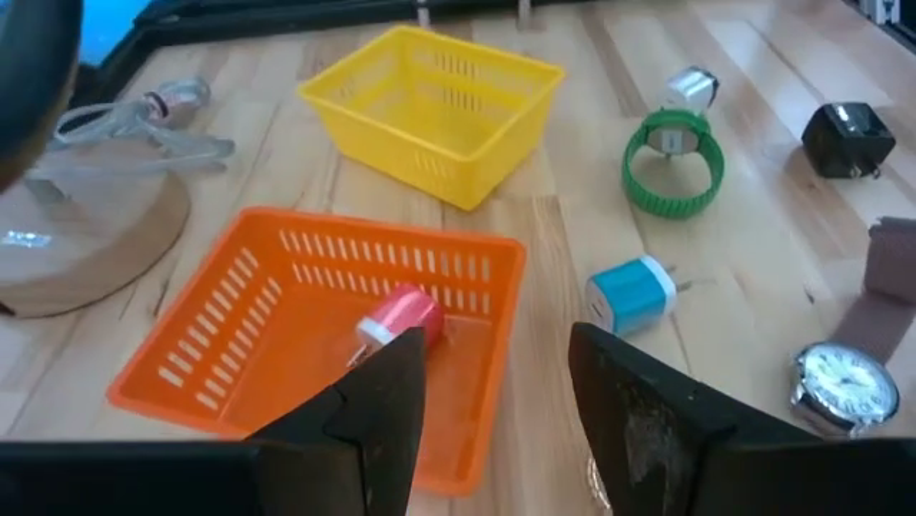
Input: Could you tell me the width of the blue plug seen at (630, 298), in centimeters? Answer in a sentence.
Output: To fit around the blue plug seen at (630, 298), the fingers should spread 4.3 cm.
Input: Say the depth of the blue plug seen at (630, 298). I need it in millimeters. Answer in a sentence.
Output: Measured from the camera, the blue plug seen at (630, 298) is 227 mm away.
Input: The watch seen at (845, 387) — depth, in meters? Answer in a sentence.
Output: The estimated depth of the watch seen at (845, 387) from the camera is 0.203 m.
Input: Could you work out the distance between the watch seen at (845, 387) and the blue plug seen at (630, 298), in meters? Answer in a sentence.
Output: The Euclidean distance from the watch seen at (845, 387) to the blue plug seen at (630, 298) measures 0.098 m.
